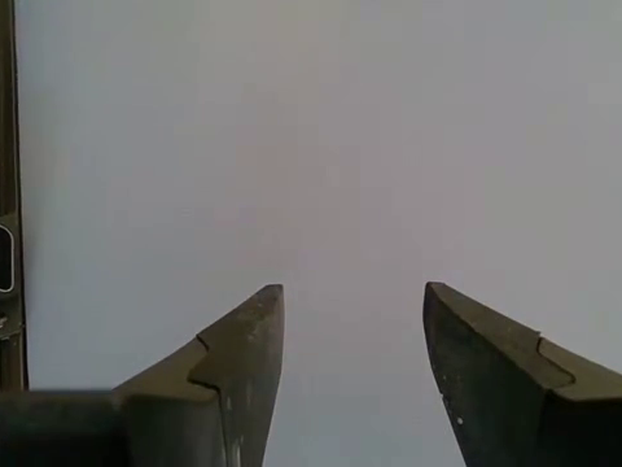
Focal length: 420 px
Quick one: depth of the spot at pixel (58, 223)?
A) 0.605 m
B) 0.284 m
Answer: B)
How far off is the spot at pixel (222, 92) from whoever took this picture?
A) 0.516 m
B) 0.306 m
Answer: B)
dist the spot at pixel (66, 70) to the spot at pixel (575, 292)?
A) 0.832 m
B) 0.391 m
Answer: B)
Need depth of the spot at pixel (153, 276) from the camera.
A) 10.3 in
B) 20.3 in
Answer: A)
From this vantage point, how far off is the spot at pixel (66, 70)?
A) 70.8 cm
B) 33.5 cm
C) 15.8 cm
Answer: B)
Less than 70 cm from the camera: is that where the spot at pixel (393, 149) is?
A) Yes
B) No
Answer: A)
